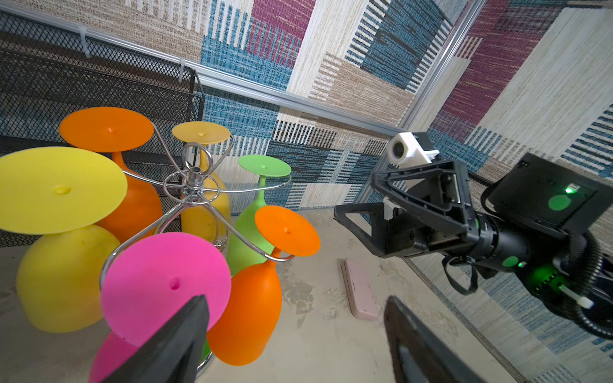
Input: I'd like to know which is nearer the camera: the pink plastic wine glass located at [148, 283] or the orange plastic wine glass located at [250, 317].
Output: the pink plastic wine glass
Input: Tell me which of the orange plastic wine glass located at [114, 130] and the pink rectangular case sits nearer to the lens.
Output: the orange plastic wine glass
